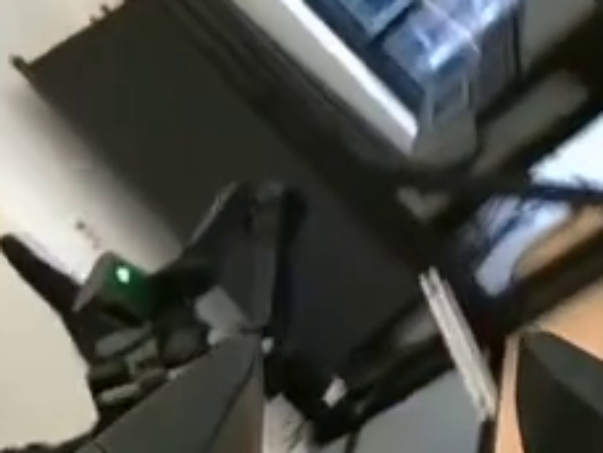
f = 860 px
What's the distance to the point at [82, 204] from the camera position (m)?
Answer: 3.40 meters.
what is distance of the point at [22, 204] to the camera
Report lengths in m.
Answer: 3.22 meters.
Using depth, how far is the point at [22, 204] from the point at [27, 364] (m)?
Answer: 0.62 meters.
